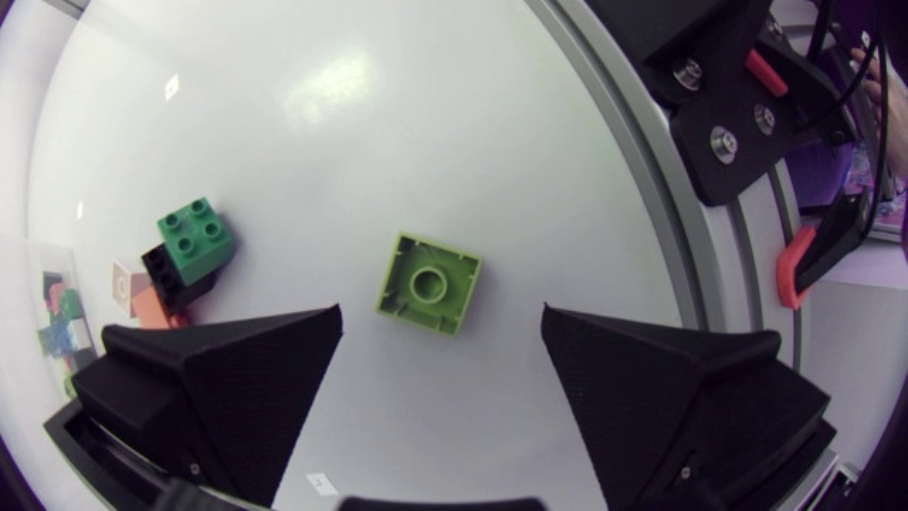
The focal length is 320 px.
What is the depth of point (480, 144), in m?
0.135
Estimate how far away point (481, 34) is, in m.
0.136
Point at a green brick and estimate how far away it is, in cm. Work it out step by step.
Location: (433, 271)
Endpoints: (416, 324), (441, 245)
Size in pixels = √((441 − 416)² + (324 − 245)²) = 83 px
True size ≈ 3.0 cm
Distance = focal length × true size ÷ size in pixels = 320 × 3.0 ÷ 83 = 11.6 cm
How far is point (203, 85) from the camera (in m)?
0.150
